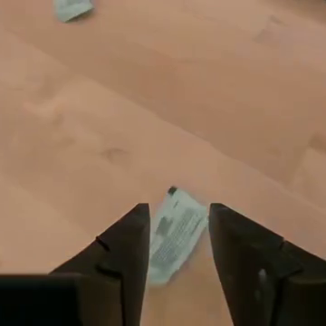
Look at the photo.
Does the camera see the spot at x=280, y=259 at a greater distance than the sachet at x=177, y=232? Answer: nope
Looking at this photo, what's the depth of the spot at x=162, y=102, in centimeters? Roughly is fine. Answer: around 22 cm
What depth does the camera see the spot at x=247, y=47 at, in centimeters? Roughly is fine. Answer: around 23 cm
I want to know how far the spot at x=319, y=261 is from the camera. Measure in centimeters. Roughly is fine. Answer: around 7 cm
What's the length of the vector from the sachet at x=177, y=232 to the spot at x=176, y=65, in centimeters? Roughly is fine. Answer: around 12 cm
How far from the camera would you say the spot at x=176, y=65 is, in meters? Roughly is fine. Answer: around 0.23 m
